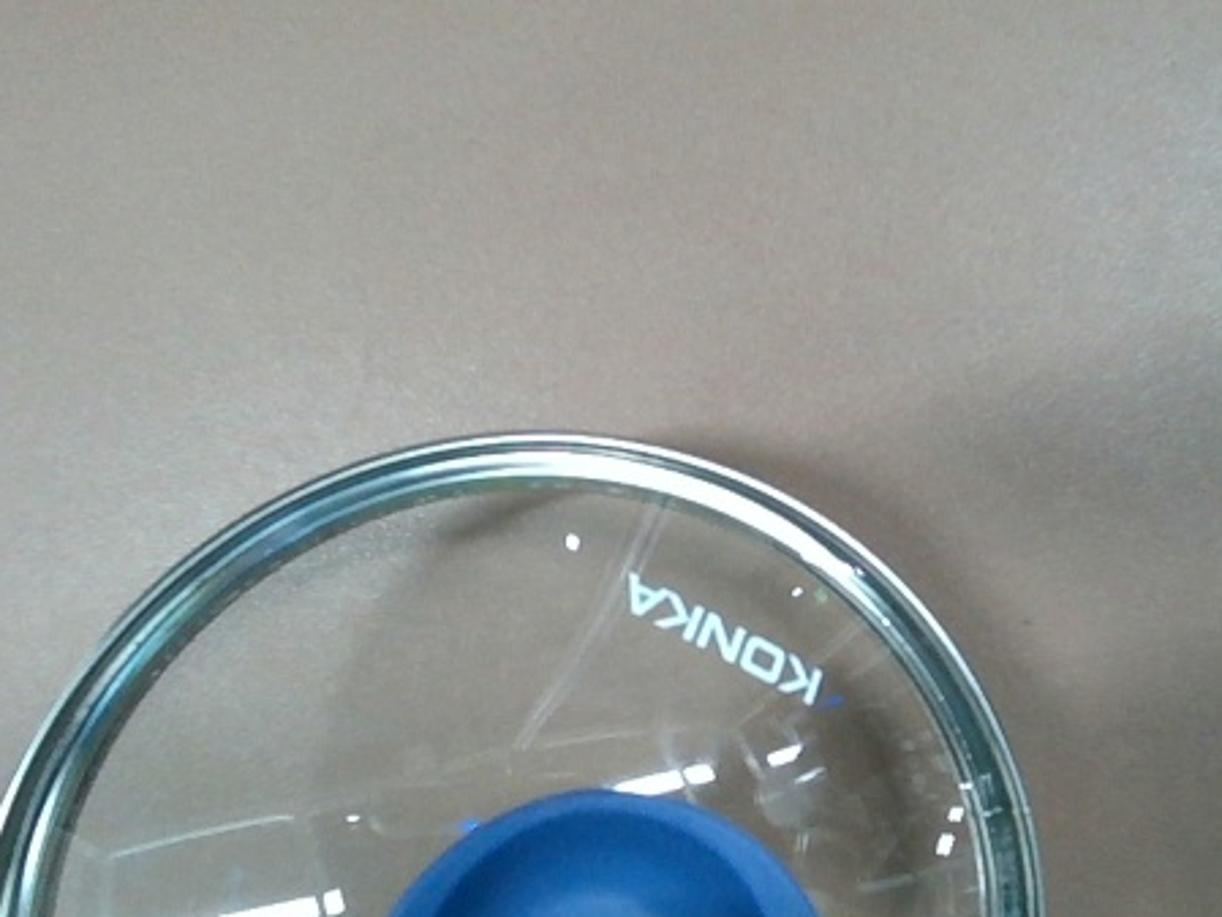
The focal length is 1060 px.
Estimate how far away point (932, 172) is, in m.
0.205
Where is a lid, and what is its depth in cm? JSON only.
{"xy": [458, 632], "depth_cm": 20.3}
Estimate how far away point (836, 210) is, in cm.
20.6
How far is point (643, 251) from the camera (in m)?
0.209
